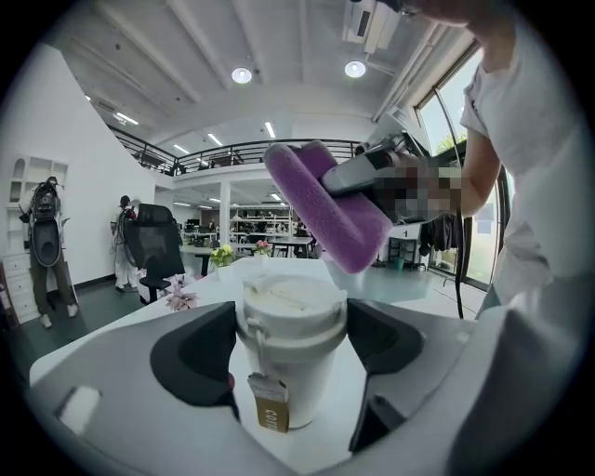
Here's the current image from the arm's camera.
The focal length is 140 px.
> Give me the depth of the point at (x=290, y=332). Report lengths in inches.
The camera is 3 in from the point at (x=290, y=332).
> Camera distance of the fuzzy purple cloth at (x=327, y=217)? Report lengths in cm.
I'd say 11 cm.
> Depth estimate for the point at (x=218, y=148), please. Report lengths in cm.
It's roughly 415 cm from the lens.
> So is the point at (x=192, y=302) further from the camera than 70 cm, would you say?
no
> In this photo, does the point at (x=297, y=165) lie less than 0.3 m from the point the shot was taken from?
yes
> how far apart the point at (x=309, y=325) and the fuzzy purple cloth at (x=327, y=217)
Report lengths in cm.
Around 8 cm.
